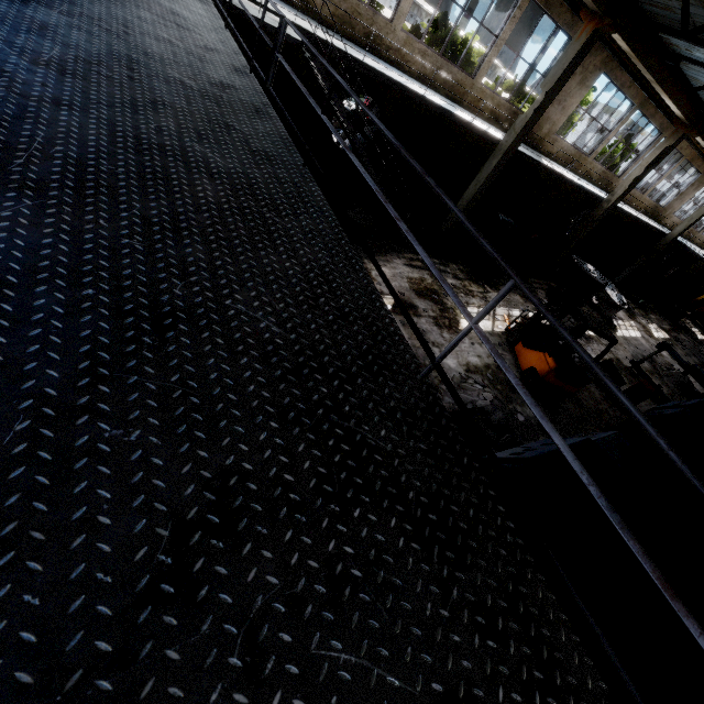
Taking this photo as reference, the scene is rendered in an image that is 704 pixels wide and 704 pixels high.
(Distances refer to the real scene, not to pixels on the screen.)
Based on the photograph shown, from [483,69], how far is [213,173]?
614 inches

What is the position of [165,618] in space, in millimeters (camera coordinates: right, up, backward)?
(-431, -616, -813)

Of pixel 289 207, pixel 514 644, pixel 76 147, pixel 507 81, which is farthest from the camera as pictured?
pixel 507 81

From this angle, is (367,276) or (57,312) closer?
(57,312)

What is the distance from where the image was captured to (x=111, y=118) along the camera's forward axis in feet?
6.79

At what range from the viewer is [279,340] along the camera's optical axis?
154 centimetres

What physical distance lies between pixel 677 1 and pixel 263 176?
58.8 feet

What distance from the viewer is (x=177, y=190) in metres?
1.90

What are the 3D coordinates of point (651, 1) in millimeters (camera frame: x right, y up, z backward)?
(10744, 12558, -12617)

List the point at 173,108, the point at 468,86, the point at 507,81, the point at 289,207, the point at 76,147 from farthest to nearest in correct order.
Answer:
the point at 507,81 → the point at 468,86 → the point at 173,108 → the point at 289,207 → the point at 76,147

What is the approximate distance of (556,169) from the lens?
603 inches

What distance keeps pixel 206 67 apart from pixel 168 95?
1.13m

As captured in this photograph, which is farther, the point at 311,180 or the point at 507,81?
the point at 507,81

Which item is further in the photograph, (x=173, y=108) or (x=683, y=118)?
(x=683, y=118)

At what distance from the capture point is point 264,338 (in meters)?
1.50

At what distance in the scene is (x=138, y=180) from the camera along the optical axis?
1805mm

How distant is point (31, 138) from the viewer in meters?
1.65

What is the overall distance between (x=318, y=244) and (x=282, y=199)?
0.47m

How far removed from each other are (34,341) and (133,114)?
1.89 m

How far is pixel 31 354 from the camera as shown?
3.43 ft

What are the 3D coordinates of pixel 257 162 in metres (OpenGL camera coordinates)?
(-0.69, 1.39, -2.57)

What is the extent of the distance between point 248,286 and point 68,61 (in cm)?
216

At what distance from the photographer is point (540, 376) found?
984 centimetres
